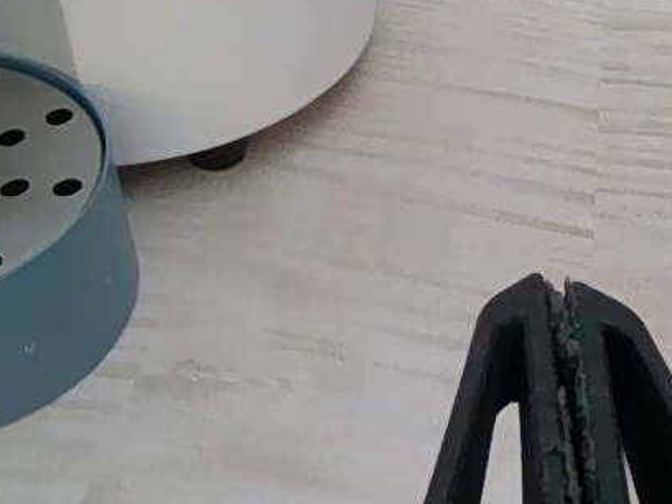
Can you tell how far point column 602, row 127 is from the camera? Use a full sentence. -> Point column 602, row 127 has a depth from the camera of 39.1 cm.
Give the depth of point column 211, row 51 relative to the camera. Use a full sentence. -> From the viewpoint of this photo, point column 211, row 51 is 34.9 cm away.
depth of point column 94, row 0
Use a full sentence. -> Point column 94, row 0 has a depth from the camera of 32.7 cm.
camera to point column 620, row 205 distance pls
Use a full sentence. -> Along the camera's viewing axis, point column 620, row 205 is 35.6 cm out.
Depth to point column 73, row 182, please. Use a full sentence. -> The distance between the camera and point column 73, row 182 comes out to 30.6 cm.
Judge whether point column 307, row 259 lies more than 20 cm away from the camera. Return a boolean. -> True
